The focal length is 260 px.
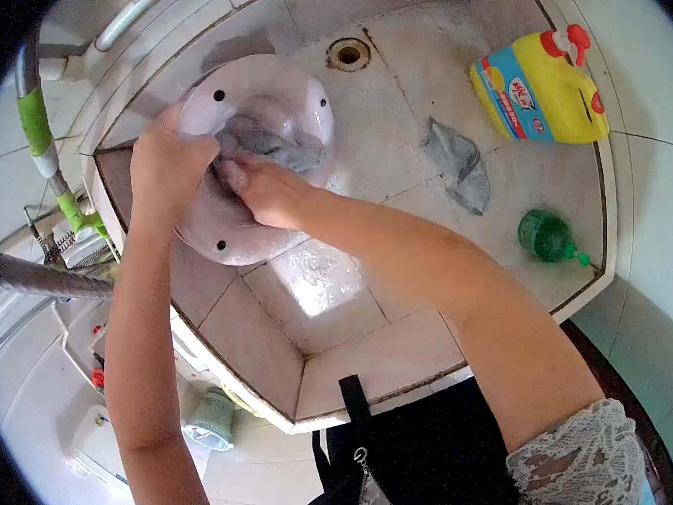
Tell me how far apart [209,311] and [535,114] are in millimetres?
542

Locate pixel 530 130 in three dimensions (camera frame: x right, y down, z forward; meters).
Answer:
(0.271, -0.178, 0.261)

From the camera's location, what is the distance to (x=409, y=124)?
362 millimetres

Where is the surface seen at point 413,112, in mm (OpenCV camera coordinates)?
(117, -223, 355)

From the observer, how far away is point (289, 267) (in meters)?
0.46

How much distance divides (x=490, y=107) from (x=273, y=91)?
1.079ft

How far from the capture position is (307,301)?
0.48 meters

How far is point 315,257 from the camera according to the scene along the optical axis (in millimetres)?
445

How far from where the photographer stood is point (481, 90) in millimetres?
307

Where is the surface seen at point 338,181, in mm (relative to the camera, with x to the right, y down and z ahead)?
(2, -115, 407)

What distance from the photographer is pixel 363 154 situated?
38.7 cm

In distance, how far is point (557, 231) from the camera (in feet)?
1.07

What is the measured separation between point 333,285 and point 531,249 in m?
0.38

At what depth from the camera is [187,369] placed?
4.006 feet

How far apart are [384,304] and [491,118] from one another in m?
0.39

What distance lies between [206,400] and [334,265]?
4.184ft

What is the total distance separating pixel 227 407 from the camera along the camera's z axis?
3.654 ft
